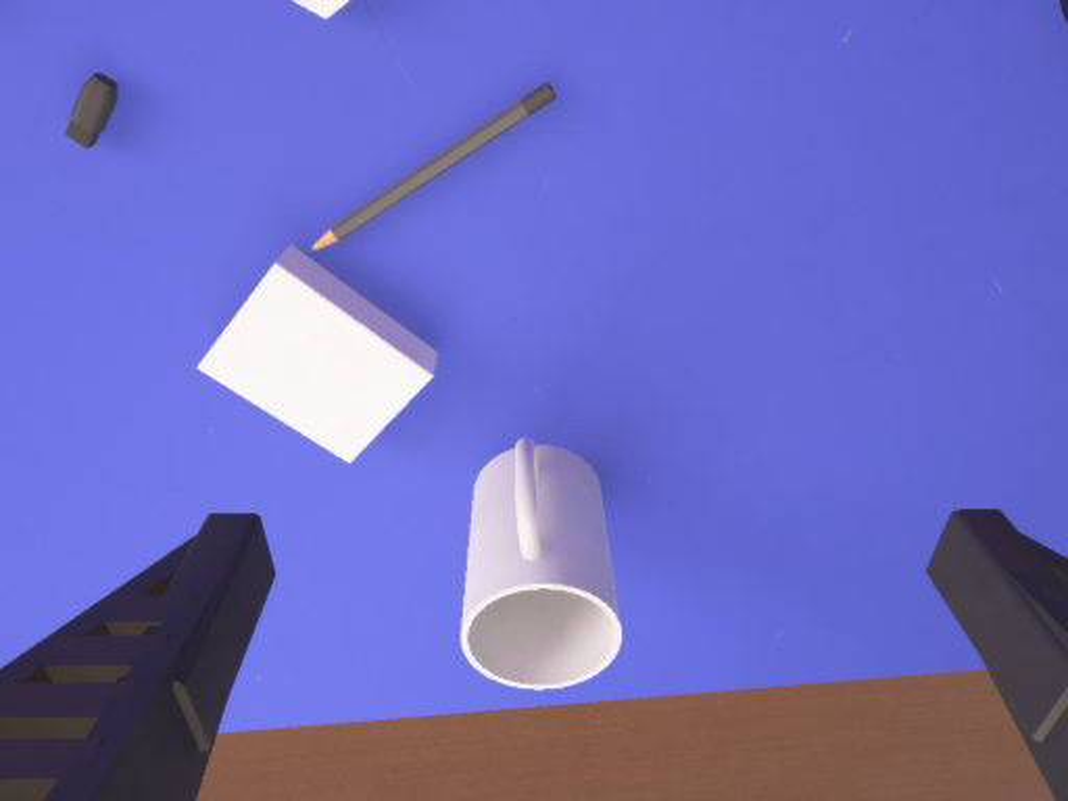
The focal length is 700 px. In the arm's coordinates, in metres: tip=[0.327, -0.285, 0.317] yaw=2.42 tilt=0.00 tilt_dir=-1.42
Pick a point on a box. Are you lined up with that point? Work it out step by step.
Box: pixel (320, 357)
Going straight down, the gripper lands at: (544, 104)
Offset right in the picture ≈ -0.112 m
Offset up in the picture ≈ -0.115 m
Picture right, in the arm's axes = (cos(yaw), sin(yaw)) = (cos(2.42), sin(2.42)) = (-0.751, 0.661)
Picture up, in the arm's axes = (-sin(yaw), cos(yaw)) = (-0.661, -0.751)
Move = offset right × picture right + offset up × picture up = -0.112 × (-0.751, 0.661) + (-0.115) × (-0.661, -0.751) = (0.160, 0.012) m
New position = tip + move = (0.327, -0.285) + (0.160, 0.012) = (0.487, -0.273) m
Length of the move = √(0.160² + 0.012²) = 0.160 m
Lined up (within 0.02 m)? 0.160 ≥ 0.02, so no
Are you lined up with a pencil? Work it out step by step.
Pencil: pixel (439, 165)
Going straight down, the gripper lands at: (544, 104)
Offset right in the picture ≈ -0.048 m
Offset up in the picture ≈ -0.025 m
Picture right, in the arm's axes = (cos(yaw), sin(yaw)) = (cos(2.42), sin(2.42)) = (-0.751, 0.661)
Picture up, in the arm's axes = (-sin(yaw), cos(yaw)) = (-0.661, -0.751)
Move = offset right × picture right + offset up × picture up = -0.048 × (-0.751, 0.661) + (-0.025) × (-0.661, -0.751) = (0.053, -0.013) m
New position = tip + move = (0.327, -0.285) + (0.053, -0.013) = (0.380, -0.298) m
Length of the move = √(0.053² + (-0.013)²) = 0.055 m
Lined up (within 0.02 m)? 0.055 ≥ 0.02, so no
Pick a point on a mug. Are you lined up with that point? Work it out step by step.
Mug: pixel (562, 560)
Going straight down, the gripper lands at: (544, 104)
Offset right in the picture ≈ 0.008 m
Offset up in the picture ≈ -0.190 m
Picture right, in the arm's axes = (cos(yaw), sin(yaw)) = (cos(2.42), sin(2.42)) = (-0.751, 0.661)
Picture up, in the arm's axes = (-sin(yaw), cos(yaw)) = (-0.661, -0.751)
Move = offset right × picture right + offset up × picture up = 0.008 × (-0.751, 0.661) + (-0.190) × (-0.661, -0.751) = (0.120, 0.148) m
New position = tip + move = (0.327, -0.285) + (0.120, 0.148) = (0.447, -0.137) m
Length of the move = √(0.120² + 0.148²) = 0.191 m
Lined up (within 0.02 m)? 0.191 ≥ 0.02, so no
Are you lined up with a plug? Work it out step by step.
Plug: pixel (92, 109)
Going straight down, the gripper lands at: (544, 104)
Offset right in the picture ≈ -0.194 m
Offset up in the picture ≈ -0.001 m
Picture right, in the arm's axes = (cos(yaw), sin(yaw)) = (cos(2.42), sin(2.42)) = (-0.751, 0.661)
Picture up, in the arm's axes = (-sin(yaw), cos(yaw)) = (-0.661, -0.751)
Move = offset right × picture right + offset up × picture up = -0.194 × (-0.751, 0.661) + (-0.001) × (-0.661, -0.751) = (0.146, -0.127) m
New position = tip + move = (0.327, -0.285) + (0.146, -0.127) = (0.473, -0.412) m
Length of the move = √(0.146² + (-0.127)²) = 0.194 m
Lined up (within 0.02 m)? 0.194 ≥ 0.02, so no
